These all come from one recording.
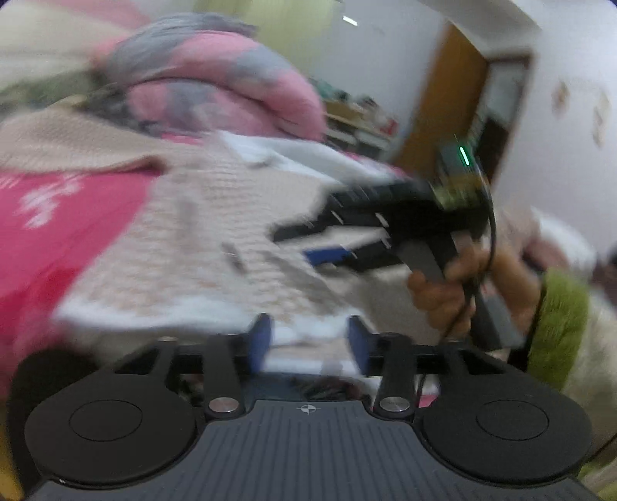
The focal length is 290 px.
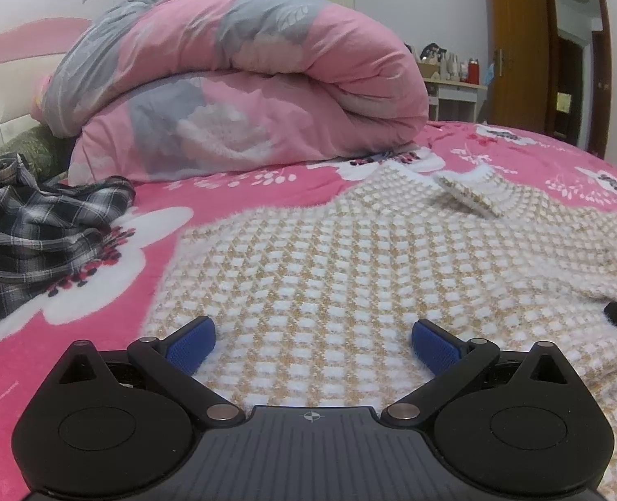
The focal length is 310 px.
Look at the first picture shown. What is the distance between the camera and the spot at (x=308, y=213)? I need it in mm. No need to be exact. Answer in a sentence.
The distance between the lens and the spot at (x=308, y=213) is 435mm.

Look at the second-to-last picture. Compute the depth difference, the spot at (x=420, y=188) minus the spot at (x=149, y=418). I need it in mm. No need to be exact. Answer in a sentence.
Taking the spot at (x=149, y=418) as the reference, the spot at (x=420, y=188) is farther away by 149mm.

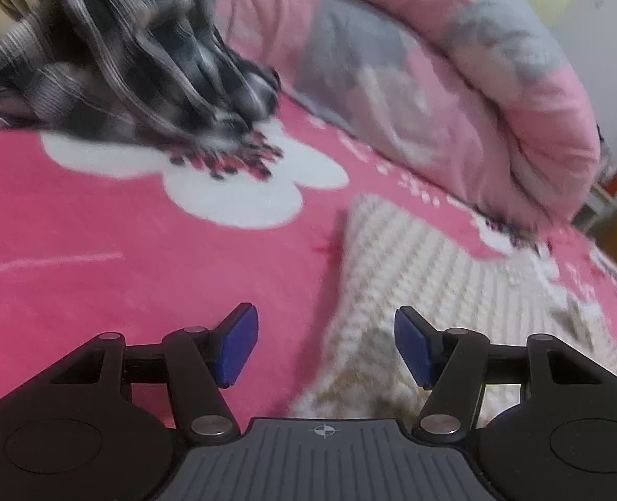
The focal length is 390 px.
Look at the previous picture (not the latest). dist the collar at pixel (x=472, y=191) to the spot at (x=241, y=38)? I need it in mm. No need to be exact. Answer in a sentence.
Going straight from the collar at pixel (x=472, y=191) to the spot at (x=241, y=38) covers 368mm.

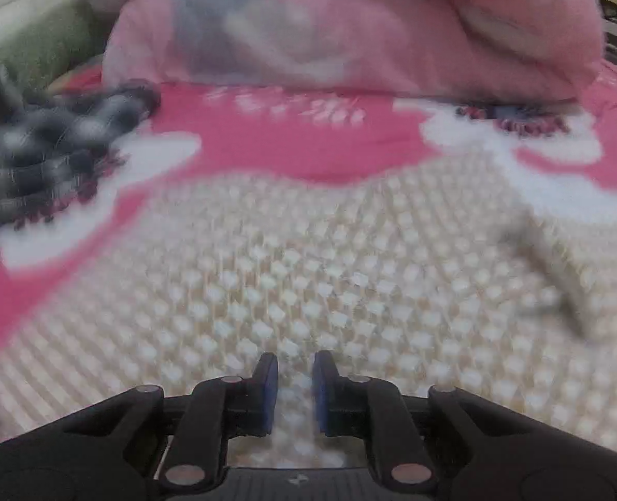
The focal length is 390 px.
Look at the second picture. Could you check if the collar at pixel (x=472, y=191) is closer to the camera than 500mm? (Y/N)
Y

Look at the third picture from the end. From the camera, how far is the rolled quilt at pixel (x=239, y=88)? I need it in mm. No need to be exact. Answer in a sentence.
Along the camera's viewing axis, the rolled quilt at pixel (x=239, y=88) is 405mm out.

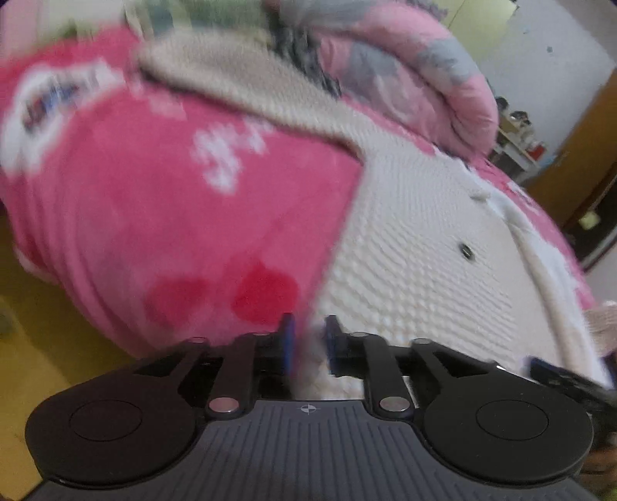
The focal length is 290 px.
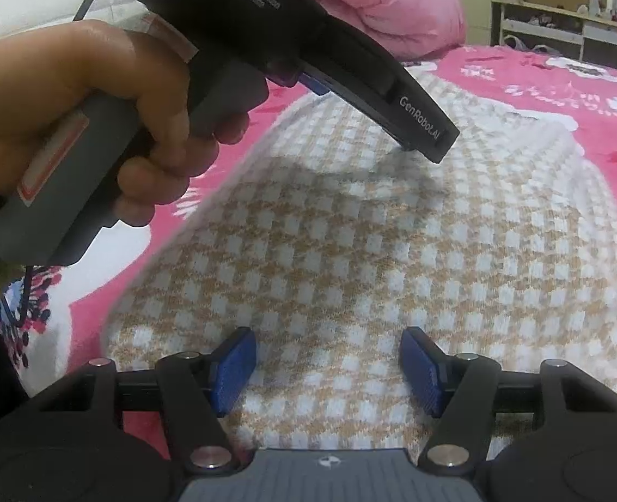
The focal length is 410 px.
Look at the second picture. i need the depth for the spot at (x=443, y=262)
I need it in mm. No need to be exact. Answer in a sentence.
The spot at (x=443, y=262) appears at a camera distance of 189mm.

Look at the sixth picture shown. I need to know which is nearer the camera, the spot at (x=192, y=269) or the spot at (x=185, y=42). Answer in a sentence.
Of the spot at (x=185, y=42) and the spot at (x=192, y=269), the one nearer the lens is the spot at (x=185, y=42).

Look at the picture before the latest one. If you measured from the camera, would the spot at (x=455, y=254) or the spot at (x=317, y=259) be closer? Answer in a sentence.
Comparing how far the spot at (x=455, y=254) and the spot at (x=317, y=259) are from the camera, the nearer is the spot at (x=317, y=259).

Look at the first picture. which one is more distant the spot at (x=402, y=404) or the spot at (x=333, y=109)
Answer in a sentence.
Of the spot at (x=402, y=404) and the spot at (x=333, y=109), the more remote from the camera is the spot at (x=333, y=109).

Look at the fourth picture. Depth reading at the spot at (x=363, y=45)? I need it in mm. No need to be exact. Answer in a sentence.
The spot at (x=363, y=45) has a depth from the camera of 342mm.

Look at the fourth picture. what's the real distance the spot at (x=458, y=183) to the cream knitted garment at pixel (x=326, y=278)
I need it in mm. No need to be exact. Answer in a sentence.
As the crow flies, the spot at (x=458, y=183) to the cream knitted garment at pixel (x=326, y=278) is 104mm.

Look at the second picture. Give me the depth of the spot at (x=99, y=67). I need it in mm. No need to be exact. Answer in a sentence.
The z-distance from the camera to the spot at (x=99, y=67) is 372mm.

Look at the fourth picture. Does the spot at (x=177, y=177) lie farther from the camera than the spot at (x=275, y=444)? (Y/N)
Y

